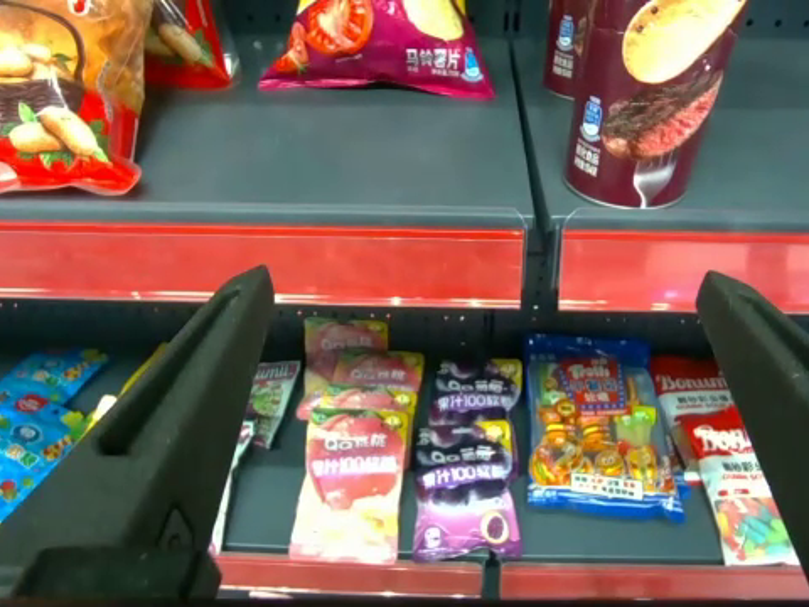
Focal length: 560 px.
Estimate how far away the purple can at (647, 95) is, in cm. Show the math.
Physical size: about 6.5 cm
Edge pixels: (575, 77), (711, 111)
Apparent size = sqrt((711 - 575)^2 + (111 - 77)^2) = 140 px
Distance from the camera = focal length * physical size / apparent size = 560 * 6.5 / 140 = 26.0 cm
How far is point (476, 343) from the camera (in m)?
0.723
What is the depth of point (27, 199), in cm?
29.2
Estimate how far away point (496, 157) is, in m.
0.326
